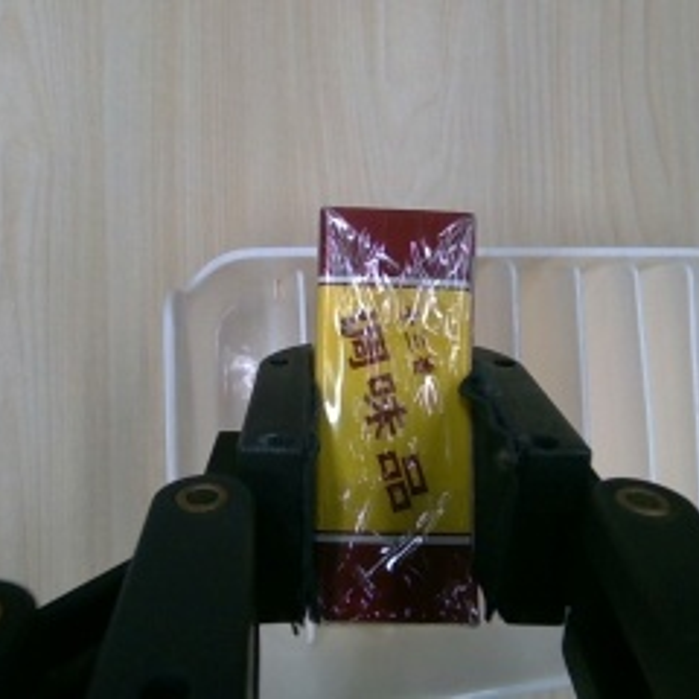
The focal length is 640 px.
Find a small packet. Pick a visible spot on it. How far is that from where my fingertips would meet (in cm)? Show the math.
Where the fingertips would meet: pixel (372, 386), depth: about 11.2 cm
Small packet: pixel (394, 333), depth: about 9.2 cm
Forward = object depth - fingertip depth = 9.2 - 11.2 = -2.0 cm
Right of the fingertips: about 0.2 cm
Down from the fingertips: about -0.9 cm
Total distance = sqrt(forward^2 + right^2 + down^2) = sqrt((-2.0)^2 + 0.2^2 + (-0.9)^2) = 2.2 cm
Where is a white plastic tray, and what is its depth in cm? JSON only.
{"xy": [694, 362], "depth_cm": 29.1}
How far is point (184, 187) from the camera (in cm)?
26.6
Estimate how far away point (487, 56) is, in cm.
29.6
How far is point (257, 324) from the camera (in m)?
0.268
